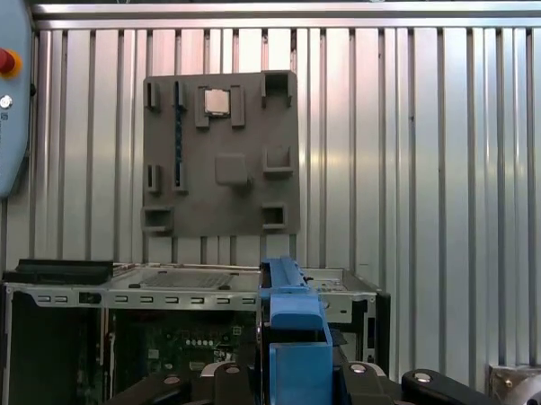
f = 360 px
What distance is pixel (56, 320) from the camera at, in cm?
Pixel (56, 320) sits 39.7 cm from the camera.
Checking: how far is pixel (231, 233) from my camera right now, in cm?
Pixel (231, 233) appears at a camera distance of 47.5 cm.
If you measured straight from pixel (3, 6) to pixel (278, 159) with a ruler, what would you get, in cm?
The distance of pixel (3, 6) from pixel (278, 159) is about 41.0 cm.
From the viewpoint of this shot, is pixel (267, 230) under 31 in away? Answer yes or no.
Yes
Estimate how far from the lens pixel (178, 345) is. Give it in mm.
Looking through the camera, pixel (178, 345) is about 454 mm away.
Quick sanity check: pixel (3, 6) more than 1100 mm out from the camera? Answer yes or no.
No
